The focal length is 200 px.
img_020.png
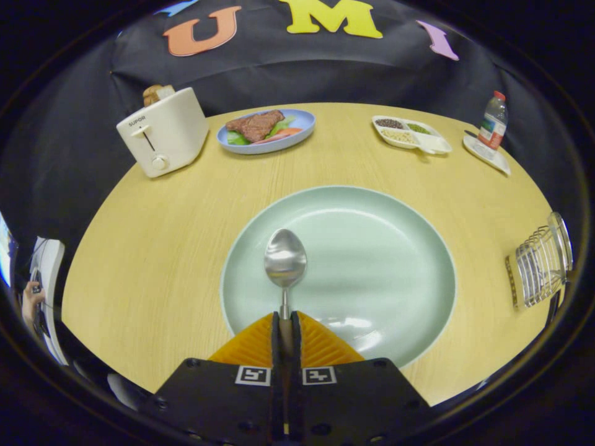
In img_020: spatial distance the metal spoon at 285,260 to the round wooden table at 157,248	0.184 m
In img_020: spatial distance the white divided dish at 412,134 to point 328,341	0.435 m
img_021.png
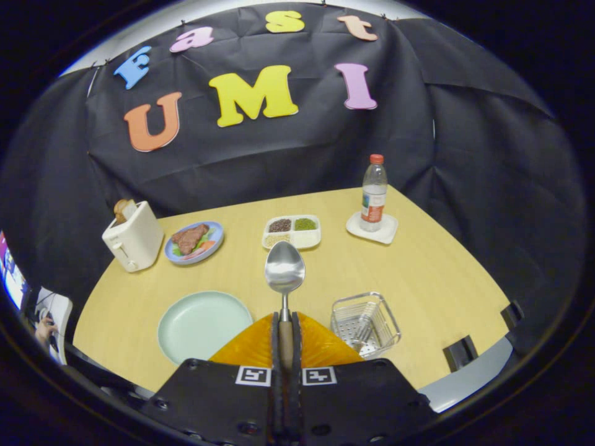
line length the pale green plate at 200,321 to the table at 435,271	0.529 m
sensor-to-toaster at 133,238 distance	0.408 m
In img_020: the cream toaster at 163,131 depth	0.241 m
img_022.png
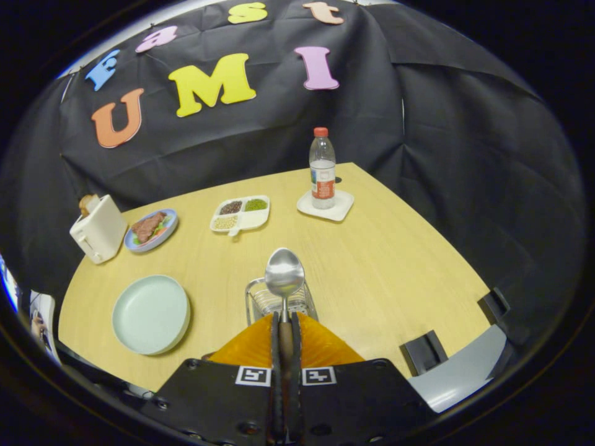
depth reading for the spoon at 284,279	0.160 m
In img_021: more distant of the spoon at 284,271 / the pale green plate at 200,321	the pale green plate
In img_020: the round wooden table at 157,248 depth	0.219 m
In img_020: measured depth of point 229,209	0.254 m
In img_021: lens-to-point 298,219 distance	0.610 m
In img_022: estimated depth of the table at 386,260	0.358 m
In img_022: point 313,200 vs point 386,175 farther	point 386,175
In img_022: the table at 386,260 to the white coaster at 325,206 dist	0.226 m
